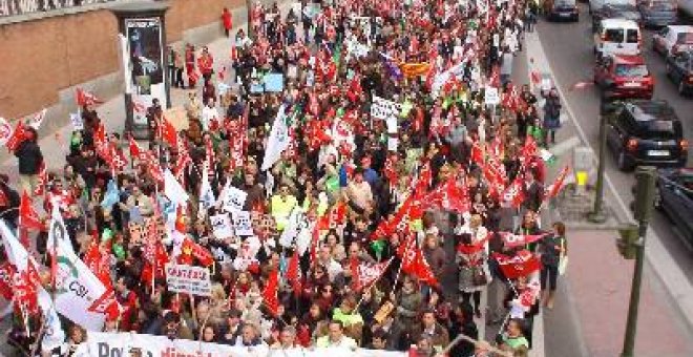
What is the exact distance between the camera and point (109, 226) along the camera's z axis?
13914mm

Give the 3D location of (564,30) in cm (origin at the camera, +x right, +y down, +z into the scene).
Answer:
(1057, -716, 4378)

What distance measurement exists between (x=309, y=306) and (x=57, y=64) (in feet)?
52.5

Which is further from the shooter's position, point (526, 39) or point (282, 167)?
point (526, 39)

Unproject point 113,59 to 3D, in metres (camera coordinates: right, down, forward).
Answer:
(-7.39, -3.79, 28.66)

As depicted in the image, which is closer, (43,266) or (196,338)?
(196,338)

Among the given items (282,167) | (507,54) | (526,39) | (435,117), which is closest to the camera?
(282,167)

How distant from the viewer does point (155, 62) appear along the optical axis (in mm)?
22672

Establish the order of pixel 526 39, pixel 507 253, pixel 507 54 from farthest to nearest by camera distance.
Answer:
pixel 526 39, pixel 507 54, pixel 507 253

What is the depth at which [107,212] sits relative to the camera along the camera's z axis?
1417 cm

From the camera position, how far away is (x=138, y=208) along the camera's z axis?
14219 mm

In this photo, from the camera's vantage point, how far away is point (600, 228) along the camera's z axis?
17.7 m

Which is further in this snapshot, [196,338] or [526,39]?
[526,39]

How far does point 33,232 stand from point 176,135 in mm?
3089

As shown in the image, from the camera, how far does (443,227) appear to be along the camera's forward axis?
1571 centimetres

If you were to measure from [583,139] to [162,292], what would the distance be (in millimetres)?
15869

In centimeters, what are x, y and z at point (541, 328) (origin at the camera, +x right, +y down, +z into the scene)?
(292, 224, 1352)

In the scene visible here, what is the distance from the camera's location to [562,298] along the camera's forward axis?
14.5m

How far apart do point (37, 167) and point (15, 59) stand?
6702 mm

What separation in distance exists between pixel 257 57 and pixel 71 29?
5.44 metres

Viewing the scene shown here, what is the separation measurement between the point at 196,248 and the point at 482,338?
428 cm

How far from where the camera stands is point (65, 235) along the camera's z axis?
1142 cm

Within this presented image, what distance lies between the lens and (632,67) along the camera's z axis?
27.7 metres
